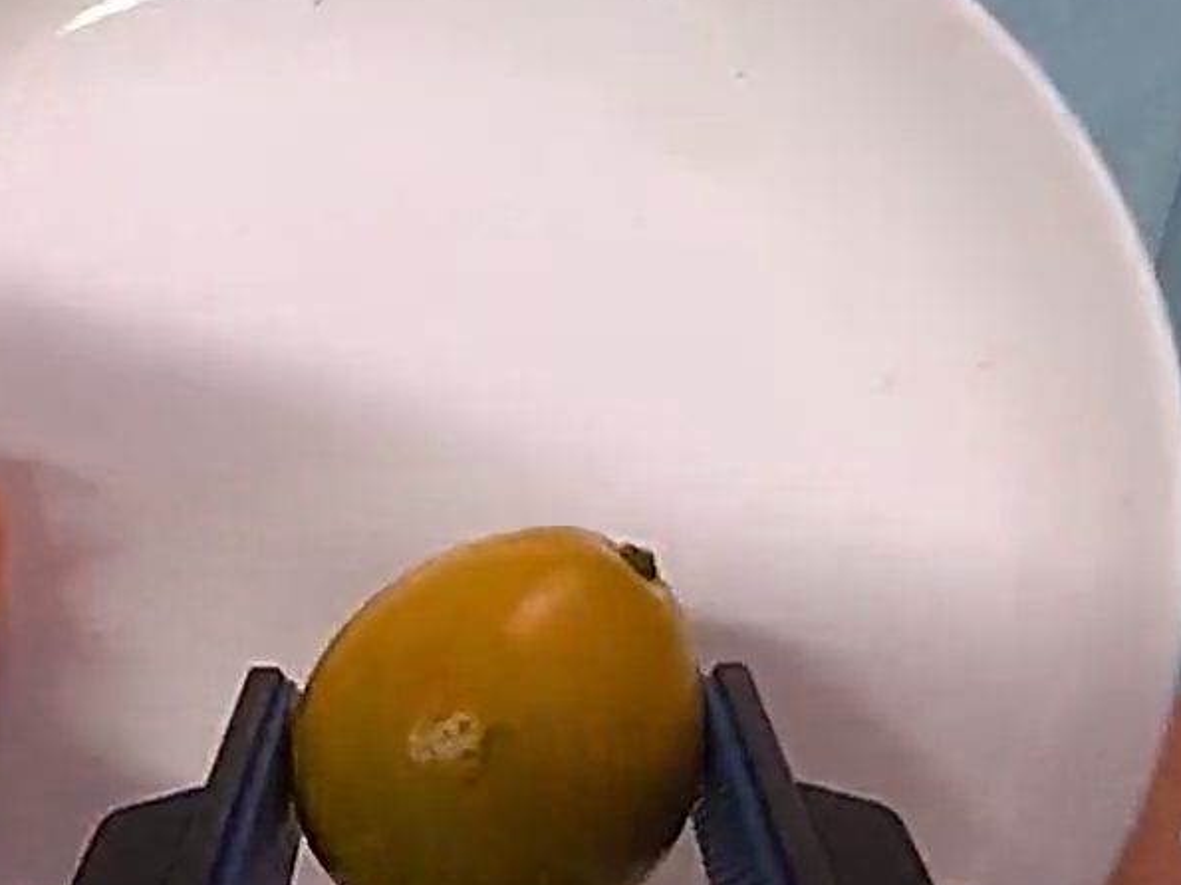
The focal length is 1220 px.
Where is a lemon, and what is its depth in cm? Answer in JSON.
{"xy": [503, 737], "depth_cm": 9.6}
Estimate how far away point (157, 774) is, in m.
0.164
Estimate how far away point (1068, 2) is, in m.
0.217
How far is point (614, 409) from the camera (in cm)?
18.2
